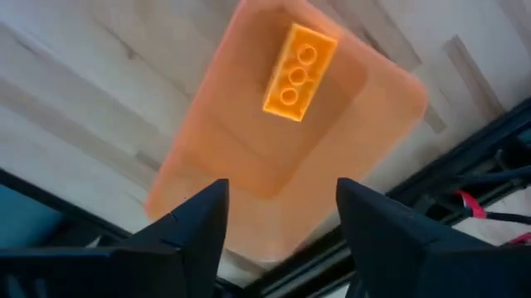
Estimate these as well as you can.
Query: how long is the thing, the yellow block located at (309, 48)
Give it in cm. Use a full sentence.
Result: The object referred to as the yellow block located at (309, 48) is roughly 6.1 centimetres long.
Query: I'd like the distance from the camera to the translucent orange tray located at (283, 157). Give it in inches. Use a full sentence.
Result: The translucent orange tray located at (283, 157) has a depth from the camera of 9.9 inches.
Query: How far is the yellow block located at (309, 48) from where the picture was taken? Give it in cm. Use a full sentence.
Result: The yellow block located at (309, 48) appears at a camera distance of 16.7 centimetres.
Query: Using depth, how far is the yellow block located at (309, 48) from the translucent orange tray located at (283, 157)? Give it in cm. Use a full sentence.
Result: The translucent orange tray located at (283, 157) lies at a distance from the yellow block located at (309, 48) of about 11.2 centimetres.
